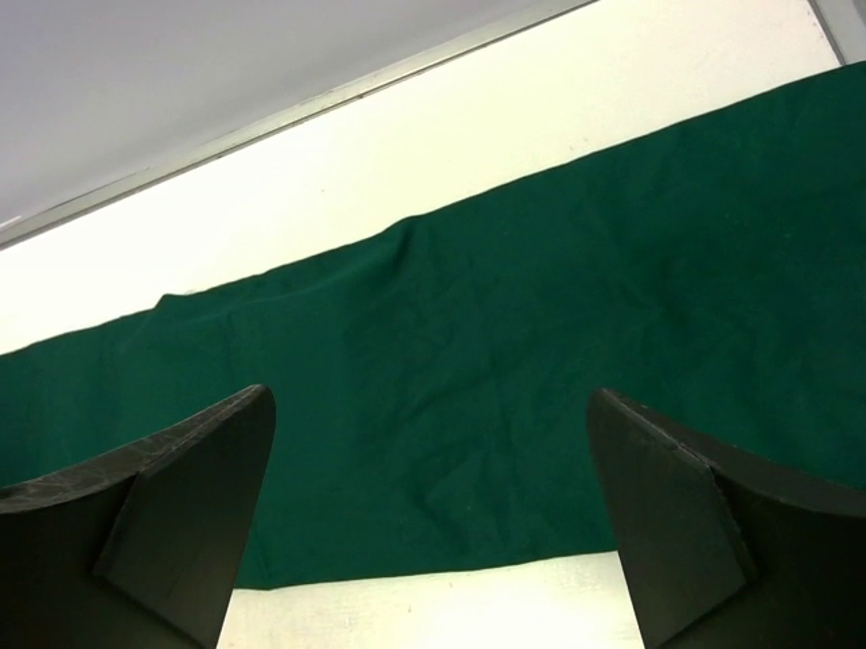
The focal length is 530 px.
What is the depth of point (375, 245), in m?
0.481
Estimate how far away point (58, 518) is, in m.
0.066
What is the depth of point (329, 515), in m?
0.424
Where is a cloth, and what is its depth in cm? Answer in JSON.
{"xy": [678, 269], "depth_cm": 38.9}
